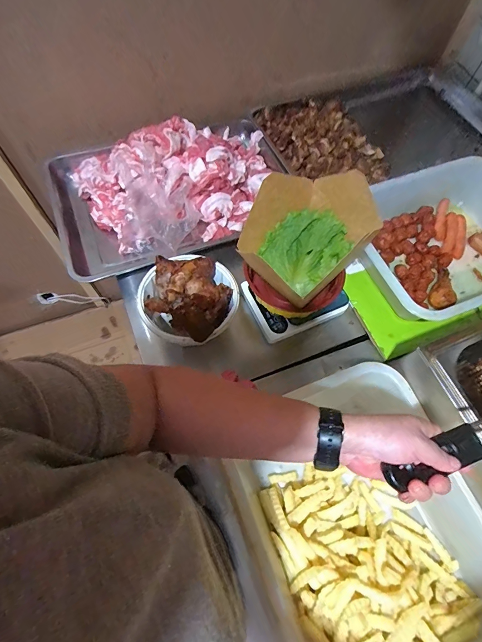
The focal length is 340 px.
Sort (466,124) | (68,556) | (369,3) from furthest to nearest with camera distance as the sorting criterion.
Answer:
(466,124), (369,3), (68,556)

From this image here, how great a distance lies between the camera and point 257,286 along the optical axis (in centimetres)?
59.6

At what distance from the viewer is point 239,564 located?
0.484 metres

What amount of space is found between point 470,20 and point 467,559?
1.188m

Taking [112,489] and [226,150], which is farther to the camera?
[226,150]

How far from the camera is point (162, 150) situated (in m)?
0.657

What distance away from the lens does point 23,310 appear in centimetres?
128.2

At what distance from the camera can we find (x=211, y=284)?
56.7cm

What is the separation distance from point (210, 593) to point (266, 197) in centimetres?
49.0

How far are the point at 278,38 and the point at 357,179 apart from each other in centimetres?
54.6

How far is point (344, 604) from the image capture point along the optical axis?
411mm

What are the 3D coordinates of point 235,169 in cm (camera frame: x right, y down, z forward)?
(-1.2, -31.1, 69.2)

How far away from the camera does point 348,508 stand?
49.9cm

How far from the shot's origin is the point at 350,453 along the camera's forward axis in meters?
0.316

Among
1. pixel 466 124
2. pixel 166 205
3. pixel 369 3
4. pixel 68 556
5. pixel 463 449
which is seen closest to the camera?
pixel 68 556

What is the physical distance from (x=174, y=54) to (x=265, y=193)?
1.235ft

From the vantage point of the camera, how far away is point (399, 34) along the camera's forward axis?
86.0cm

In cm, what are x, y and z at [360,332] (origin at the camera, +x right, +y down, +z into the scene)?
(23.3, 2.3, 65.5)

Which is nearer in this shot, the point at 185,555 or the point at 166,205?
the point at 185,555

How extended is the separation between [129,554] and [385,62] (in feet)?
3.903

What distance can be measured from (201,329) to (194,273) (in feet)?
0.333

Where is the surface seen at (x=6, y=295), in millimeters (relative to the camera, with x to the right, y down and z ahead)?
(-842, -93, 1207)
